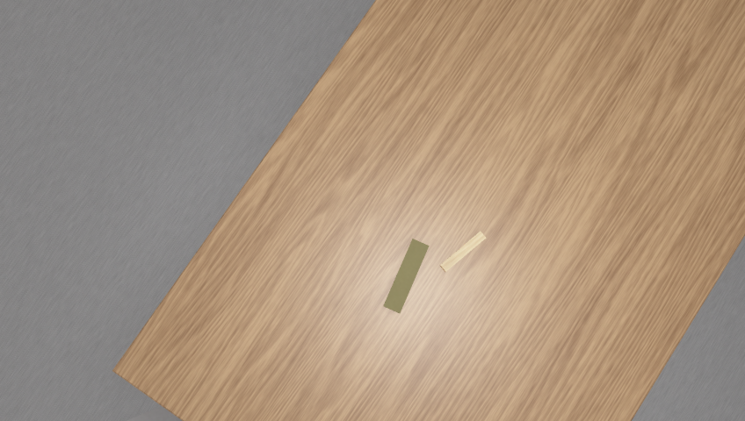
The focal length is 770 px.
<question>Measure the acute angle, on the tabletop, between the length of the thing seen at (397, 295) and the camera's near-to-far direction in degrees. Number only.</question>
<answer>23</answer>
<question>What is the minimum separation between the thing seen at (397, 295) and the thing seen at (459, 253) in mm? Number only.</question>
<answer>22</answer>
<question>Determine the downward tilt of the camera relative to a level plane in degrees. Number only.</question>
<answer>82</answer>
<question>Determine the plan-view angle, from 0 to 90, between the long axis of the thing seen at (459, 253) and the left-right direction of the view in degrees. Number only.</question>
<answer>40</answer>
